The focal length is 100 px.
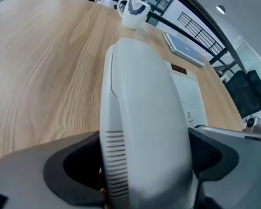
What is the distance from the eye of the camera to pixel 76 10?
0.206m

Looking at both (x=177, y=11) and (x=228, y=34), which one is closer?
(x=228, y=34)

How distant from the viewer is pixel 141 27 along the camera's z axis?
0.316m

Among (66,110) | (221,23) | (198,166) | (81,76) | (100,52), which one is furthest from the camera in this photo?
(221,23)

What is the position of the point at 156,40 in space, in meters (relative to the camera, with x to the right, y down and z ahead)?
(0.095, -0.238, 0.313)

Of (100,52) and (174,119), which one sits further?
(100,52)

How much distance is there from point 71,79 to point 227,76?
1591 mm

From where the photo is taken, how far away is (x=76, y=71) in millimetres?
148

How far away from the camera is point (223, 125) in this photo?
0.858ft

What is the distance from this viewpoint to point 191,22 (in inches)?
146.24

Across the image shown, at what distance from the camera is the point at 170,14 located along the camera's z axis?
389.3 centimetres

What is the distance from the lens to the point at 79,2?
23.1 centimetres

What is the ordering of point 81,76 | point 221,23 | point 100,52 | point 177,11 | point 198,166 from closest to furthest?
point 198,166
point 81,76
point 100,52
point 221,23
point 177,11

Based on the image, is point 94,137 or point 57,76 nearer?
point 94,137

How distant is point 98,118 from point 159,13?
6728 mm

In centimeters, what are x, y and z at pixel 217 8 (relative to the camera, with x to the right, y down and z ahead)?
(394.9, -418.7, 214.1)

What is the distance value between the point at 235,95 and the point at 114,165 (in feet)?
4.312

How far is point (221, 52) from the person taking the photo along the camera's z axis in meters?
0.756

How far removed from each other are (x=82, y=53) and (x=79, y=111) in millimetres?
111

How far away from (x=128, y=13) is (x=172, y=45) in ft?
0.678

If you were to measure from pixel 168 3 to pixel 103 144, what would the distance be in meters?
6.757

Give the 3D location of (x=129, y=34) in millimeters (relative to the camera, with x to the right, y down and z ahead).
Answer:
(-8, -210, 255)

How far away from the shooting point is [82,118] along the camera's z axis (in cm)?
12.8
